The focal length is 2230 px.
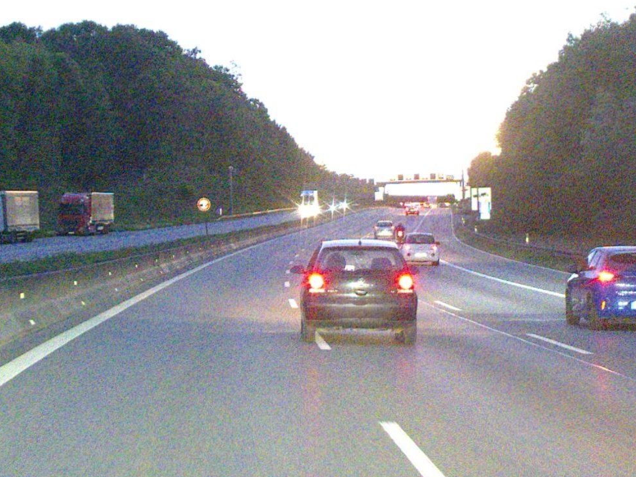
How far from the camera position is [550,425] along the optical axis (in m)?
18.4

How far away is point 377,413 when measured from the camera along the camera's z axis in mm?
19155

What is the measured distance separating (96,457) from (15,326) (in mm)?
14105

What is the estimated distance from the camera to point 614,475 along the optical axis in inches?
576

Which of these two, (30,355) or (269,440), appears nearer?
(269,440)

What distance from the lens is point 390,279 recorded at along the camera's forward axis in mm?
29267

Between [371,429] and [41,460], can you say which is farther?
[371,429]

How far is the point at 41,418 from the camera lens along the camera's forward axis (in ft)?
59.1

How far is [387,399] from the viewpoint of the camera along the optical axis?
815 inches

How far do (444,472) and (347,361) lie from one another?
12076 millimetres

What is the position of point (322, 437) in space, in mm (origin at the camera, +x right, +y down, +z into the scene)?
(35, 1501, 16889)

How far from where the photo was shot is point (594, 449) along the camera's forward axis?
53.6 ft

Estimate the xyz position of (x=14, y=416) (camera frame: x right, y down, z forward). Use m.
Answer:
(-2.46, 1.44, 18.00)

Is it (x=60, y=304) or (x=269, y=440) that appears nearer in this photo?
(x=269, y=440)

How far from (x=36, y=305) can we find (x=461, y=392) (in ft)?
39.5

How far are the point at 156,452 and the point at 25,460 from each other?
3.62 feet

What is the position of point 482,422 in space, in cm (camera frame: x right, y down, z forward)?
(136, 151, 1845)

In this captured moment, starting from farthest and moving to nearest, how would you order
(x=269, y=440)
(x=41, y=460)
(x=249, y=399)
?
(x=249, y=399)
(x=269, y=440)
(x=41, y=460)

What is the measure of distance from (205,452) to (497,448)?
87.1 inches

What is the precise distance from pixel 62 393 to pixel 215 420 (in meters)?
2.94

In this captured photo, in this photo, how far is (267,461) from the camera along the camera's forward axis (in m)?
15.1

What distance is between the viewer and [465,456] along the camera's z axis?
15583 mm

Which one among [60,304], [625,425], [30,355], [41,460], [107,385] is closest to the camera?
[41,460]
